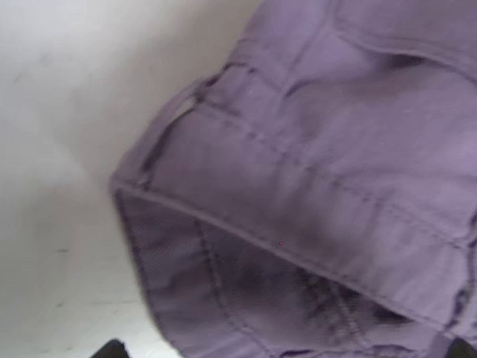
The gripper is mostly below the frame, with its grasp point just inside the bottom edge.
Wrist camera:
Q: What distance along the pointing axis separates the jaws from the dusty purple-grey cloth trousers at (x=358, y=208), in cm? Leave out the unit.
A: 3.6
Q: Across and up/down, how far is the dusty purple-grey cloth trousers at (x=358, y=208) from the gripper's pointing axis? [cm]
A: 2.7 to the right and 2.2 up
